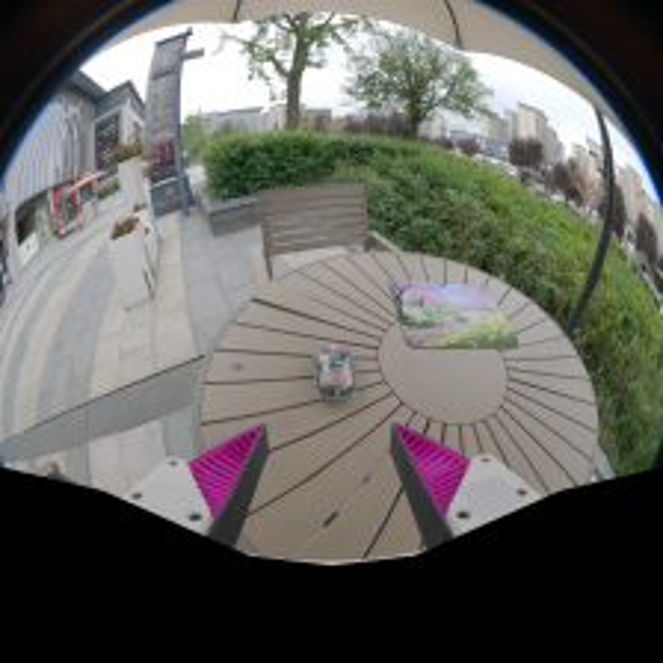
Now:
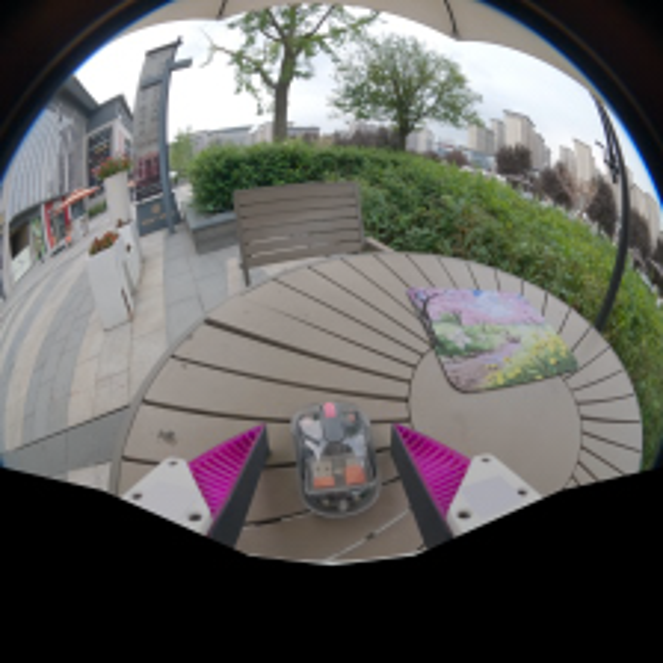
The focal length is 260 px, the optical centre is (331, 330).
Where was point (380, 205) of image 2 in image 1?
[387, 196]
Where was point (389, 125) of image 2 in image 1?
[401, 112]
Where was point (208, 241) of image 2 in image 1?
[224, 224]
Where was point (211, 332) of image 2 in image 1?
[258, 307]
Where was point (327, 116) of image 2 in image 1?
[339, 103]
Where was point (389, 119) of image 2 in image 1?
[401, 108]
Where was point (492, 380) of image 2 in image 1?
[436, 342]
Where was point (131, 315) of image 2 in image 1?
[152, 294]
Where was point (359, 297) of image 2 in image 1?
[355, 286]
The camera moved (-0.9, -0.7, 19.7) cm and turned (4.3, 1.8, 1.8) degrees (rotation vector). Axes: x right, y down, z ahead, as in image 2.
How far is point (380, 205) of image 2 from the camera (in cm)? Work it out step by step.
Same point in image 1: (387, 196)
Lens distortion: too large to triangulate
Estimated depth ≈ 218.2 cm
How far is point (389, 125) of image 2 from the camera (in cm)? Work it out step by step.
Same point in image 1: (401, 112)
Lens distortion: too large to triangulate
Estimated depth ≈ 455.5 cm
